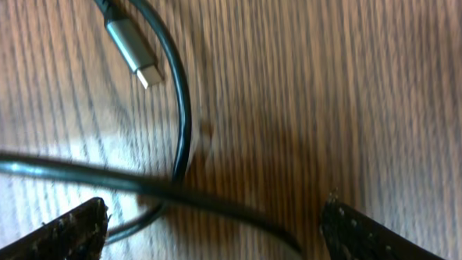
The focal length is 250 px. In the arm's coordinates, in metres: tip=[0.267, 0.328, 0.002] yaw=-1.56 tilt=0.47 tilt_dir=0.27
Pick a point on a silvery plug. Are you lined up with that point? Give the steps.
Silvery plug: at (133, 53)
Where the gripper would land: (216, 205)
Gap right in the image ≈ -0.033 m
Gap up in the image ≈ 0.060 m
Image right, in the arm's axes = (cos(yaw), sin(yaw)) = (cos(-1.56), sin(-1.56)) = (0.011, -1.000)
Image up, in the arm's axes = (-sin(yaw), cos(yaw)) = (1.000, 0.011)
Move = gap right · image right + gap up · image up = -0.033 · (0.011, -1.000) + 0.060 · (1.000, 0.011) = (0.060, 0.034) m
Goal = tip + move = (0.267, 0.328) + (0.060, 0.034) = (0.327, 0.362) m
Distance to move = √(0.060² + 0.034²) = 0.069 m
Lined up (within 0.02 m)? 0.069 ≥ 0.02, so no
